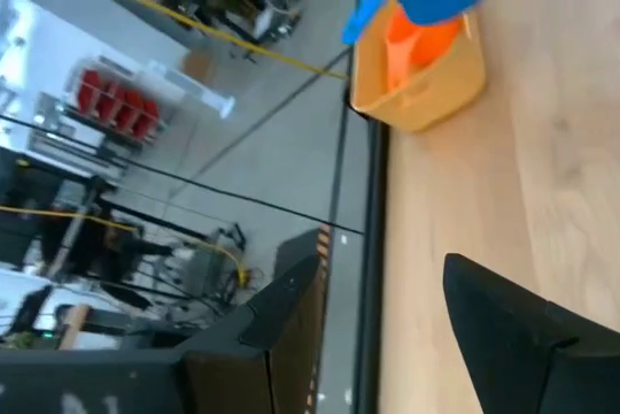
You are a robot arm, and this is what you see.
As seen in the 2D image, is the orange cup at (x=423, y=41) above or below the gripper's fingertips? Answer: above
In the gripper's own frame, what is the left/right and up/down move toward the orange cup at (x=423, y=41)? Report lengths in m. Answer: 0.073 right / 0.093 up
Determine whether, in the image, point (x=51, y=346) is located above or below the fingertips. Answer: below
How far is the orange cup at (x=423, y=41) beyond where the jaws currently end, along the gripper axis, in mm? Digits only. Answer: 378
